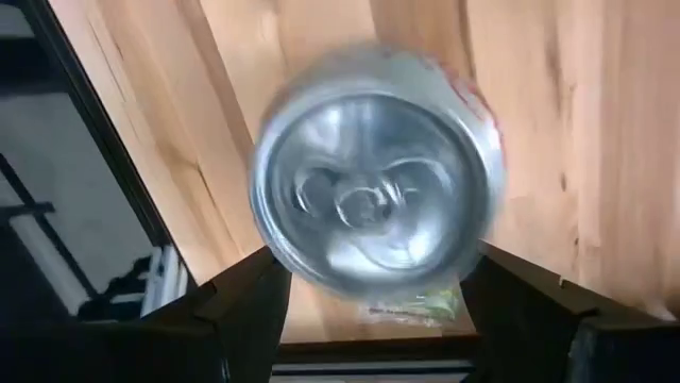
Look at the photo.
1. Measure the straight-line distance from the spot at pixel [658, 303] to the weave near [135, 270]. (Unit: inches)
Not found.
2. Locate the silver-topped can and estimate the distance from the camera (inches).
[378, 169], 3.1 in
3. I want to know how far the spot at pixel [373, 165] is from the camera. (Unit: inches)
3.1 in.
4. What's the camera depth reading for the spot at pixel [79, 214] in inches?
10.7 in.
